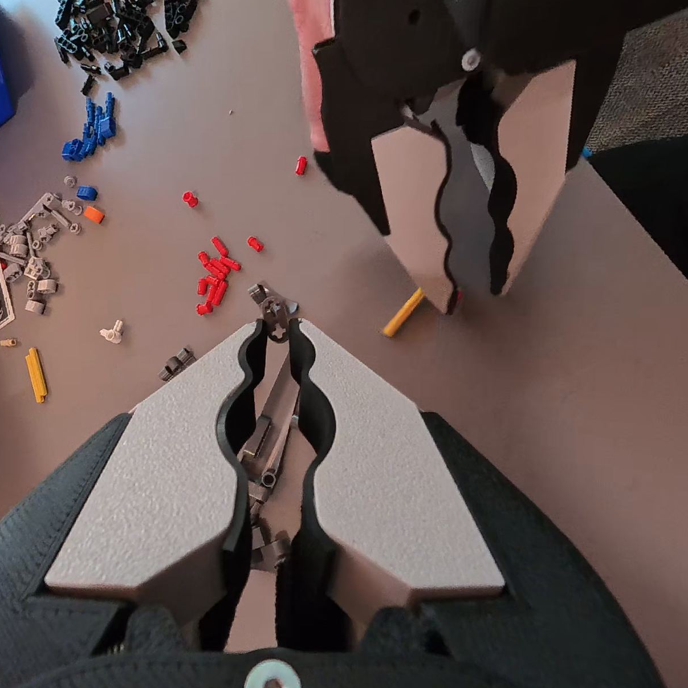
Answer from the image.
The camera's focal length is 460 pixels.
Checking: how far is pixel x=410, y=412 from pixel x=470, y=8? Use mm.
Somewhere around 70 millimeters.
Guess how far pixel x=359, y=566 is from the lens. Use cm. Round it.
It's 7 centimeters away.
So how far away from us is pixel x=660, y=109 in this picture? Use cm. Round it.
Approximately 104 centimeters.
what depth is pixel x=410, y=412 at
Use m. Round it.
Around 0.10 meters.
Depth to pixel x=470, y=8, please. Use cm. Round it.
Roughly 8 centimeters from the viewpoint.
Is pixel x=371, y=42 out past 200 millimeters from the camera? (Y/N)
N
